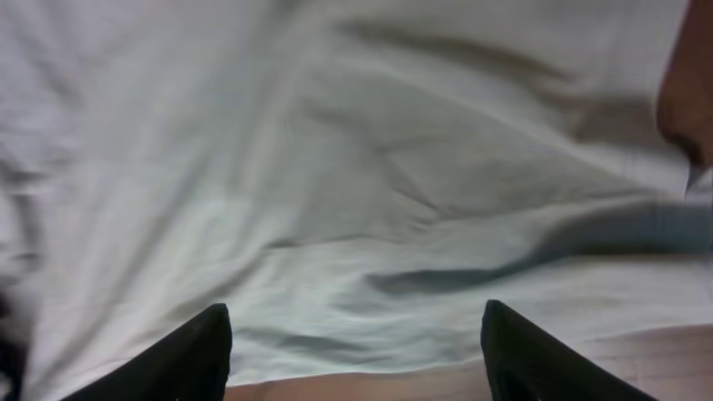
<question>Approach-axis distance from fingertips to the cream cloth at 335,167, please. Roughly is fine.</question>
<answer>roughly 6 in</answer>
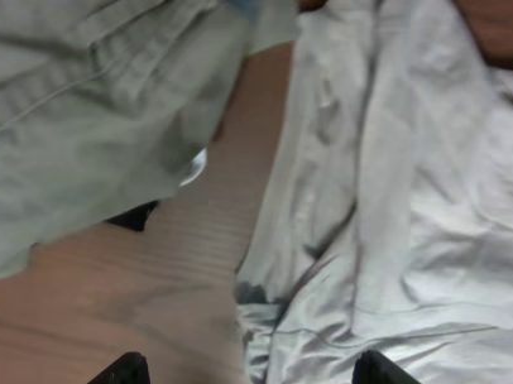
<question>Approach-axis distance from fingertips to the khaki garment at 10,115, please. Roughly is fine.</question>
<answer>roughly 4 in</answer>
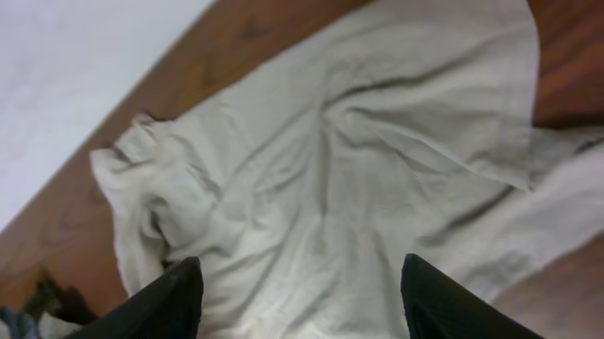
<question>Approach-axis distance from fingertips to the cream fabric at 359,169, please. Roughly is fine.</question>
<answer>roughly 10 in</answer>
